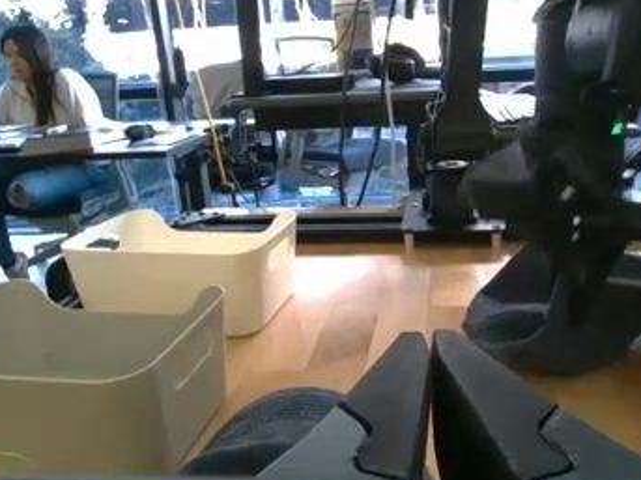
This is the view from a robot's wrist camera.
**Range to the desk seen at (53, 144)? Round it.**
Roughly 233 cm.

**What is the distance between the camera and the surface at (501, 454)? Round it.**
6 cm, roughly.

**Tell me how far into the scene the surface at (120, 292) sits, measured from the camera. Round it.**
About 56 cm.

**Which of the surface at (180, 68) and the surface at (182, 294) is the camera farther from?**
the surface at (180, 68)

